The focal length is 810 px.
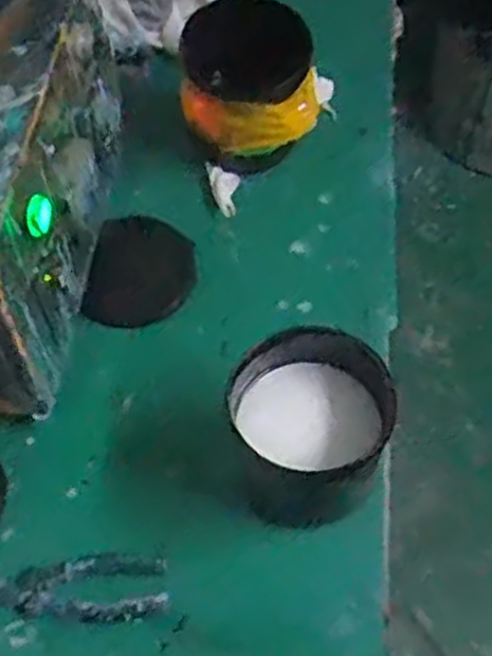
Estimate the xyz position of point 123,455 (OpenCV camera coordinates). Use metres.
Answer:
(-0.106, 0.110, 0.693)

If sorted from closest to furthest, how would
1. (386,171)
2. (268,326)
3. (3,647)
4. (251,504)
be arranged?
(3,647), (251,504), (268,326), (386,171)

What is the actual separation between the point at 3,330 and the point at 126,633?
0.245 m

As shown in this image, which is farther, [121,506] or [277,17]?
[277,17]

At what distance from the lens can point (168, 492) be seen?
672mm

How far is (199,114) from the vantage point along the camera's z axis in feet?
2.645

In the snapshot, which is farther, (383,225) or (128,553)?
(383,225)

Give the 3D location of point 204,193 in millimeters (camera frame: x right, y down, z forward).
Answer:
(-43, -137, 858)

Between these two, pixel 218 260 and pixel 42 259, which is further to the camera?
pixel 218 260

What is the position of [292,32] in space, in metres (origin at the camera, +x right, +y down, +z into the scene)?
(0.043, -0.275, 0.799)

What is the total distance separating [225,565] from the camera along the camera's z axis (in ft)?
2.058

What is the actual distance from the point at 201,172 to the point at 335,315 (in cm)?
21.7

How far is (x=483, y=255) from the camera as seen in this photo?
5.610ft

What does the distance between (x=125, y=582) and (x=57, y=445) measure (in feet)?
0.465

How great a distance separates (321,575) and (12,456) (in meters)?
0.280

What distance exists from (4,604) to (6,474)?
11.5 cm

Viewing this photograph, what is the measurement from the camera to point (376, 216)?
2.699 feet

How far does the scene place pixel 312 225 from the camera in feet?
2.704

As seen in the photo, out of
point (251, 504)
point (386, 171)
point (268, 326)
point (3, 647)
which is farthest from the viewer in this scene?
point (386, 171)

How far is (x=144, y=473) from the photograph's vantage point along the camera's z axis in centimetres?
68.5

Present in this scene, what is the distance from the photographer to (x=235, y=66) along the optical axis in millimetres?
808

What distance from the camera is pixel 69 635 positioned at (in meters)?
0.598

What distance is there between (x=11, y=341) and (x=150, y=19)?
501 mm
